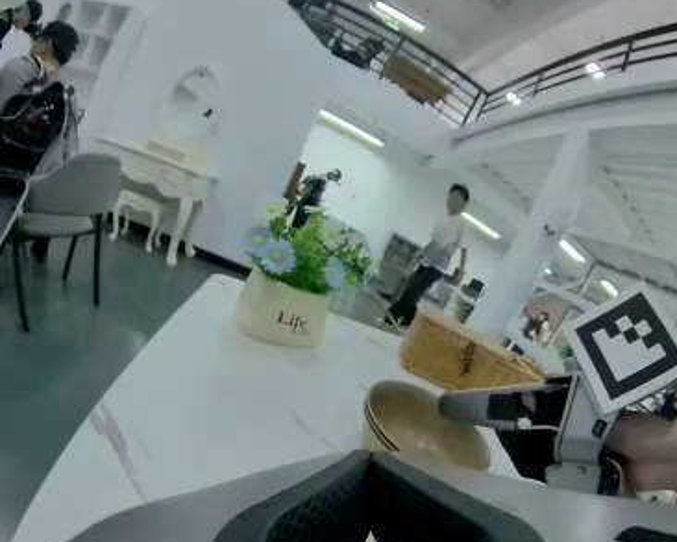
Q1. Find the depth of the point at 217,246. (Unit: m)
A1. 2.43 m

Q2. Find the depth of the point at 320,100. (Unit: m)
A2. 2.36 m

Q3. Find the depth of the point at 492,86. (Unit: m)
A3. 3.71 m

Q4. Find the depth of the point at 278,147. (Unit: m)
A4. 2.37 m

Q5. Find the depth of the point at 148,356. (Unit: m)
A5. 0.22 m

Q6. Find the depth of the point at 250,415. (Unit: m)
A6. 0.21 m

